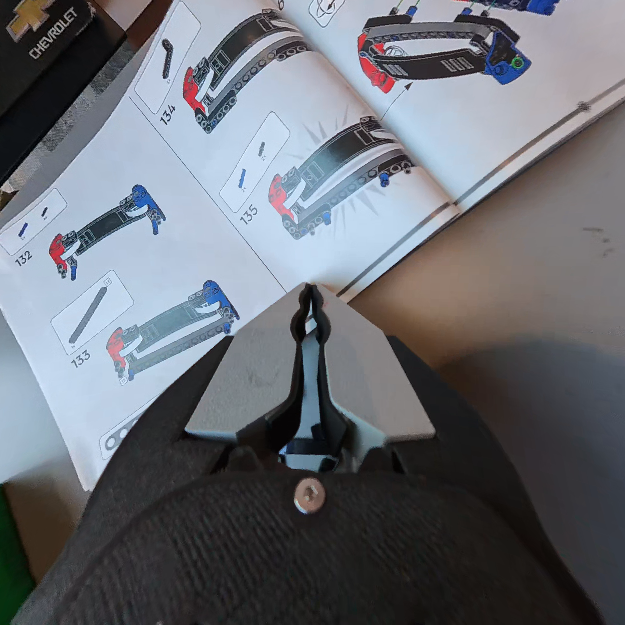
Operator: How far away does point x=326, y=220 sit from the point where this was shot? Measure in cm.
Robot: ~13.6 centimetres
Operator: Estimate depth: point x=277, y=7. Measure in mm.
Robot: ~146 millimetres
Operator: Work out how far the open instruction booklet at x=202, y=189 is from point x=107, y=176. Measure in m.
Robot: ~0.074 metres
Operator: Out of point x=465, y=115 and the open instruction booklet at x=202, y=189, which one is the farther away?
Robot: the open instruction booklet at x=202, y=189
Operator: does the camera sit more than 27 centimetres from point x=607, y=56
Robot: no
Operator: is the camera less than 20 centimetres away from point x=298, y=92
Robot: yes
